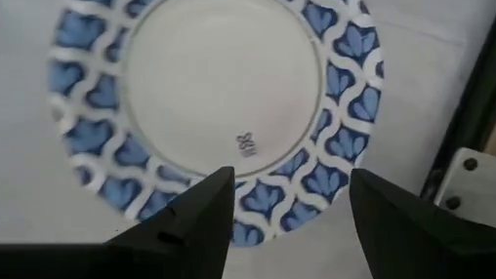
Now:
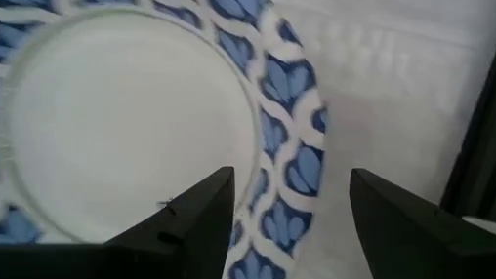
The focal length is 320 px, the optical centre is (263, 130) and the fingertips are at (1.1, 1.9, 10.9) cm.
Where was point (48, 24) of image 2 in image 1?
out of view
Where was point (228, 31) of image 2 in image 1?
[318, 4]
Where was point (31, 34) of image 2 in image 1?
out of view
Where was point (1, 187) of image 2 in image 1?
[121, 117]
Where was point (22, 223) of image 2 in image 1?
[135, 147]
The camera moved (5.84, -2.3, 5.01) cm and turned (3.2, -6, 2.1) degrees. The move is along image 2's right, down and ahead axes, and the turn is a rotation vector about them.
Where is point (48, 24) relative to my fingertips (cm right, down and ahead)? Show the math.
In image 1: out of view, so can't triangulate
Estimated depth ≈ 12.6 cm
Right of the camera = (x - centre x) · depth / focal length = (48 - 263) · 12.6 / 320 = -8.5 cm
Down from the camera = (y - centre y) · depth / focal length = (24 - 130) · 12.6 / 320 = -4.2 cm
Offset = (right, down, depth) - fingertips = (-8.5, -4.2, 12.6) - (1.1, 1.9, 10.9) = (-9.6, -6.1, 1.7) cm
Is that point where the fingertips would close? no
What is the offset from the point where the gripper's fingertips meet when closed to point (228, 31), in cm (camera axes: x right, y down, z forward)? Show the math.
In image 1: (318, 4)
Lens distortion: small
With the camera's turn undone = (318, 4) rotated by (-3.2, 6, -2.1) degrees = (347, 19)
Disparity in x = 347 - 228 = 119 px
Pixels from centre = 347 - 263 = 84 px
Depth = (focal length · move right - pixels from centre · move ahead) / disparity = (320 · 5.84 - 84 · 5.01) / 119 = (1868.8 - 420.84) / 119 = 1447.96 / 119 = 12.2 cm
Right of the camera = (x - centre x) · depth / focal length = (228 - 263) · 12.2 / 320 = -1.3 cm
Down from the camera = (y - centre y) · depth / focal length = (31 - 130) · 12.2 / 320 = -3.8 cm
Offset = (right, down, depth) - fingertips = (-1.3, -3.8, 12.2) - (1.1, 1.9, 10.9) = (-2.4, -5.7, 1.3) cm
Is that point where the fingertips would close? no
